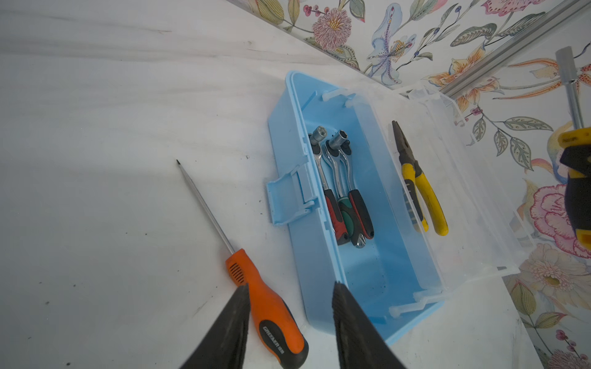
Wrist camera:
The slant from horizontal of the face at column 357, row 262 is 3°.
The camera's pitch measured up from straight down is 41°.
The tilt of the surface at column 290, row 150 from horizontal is 80°.
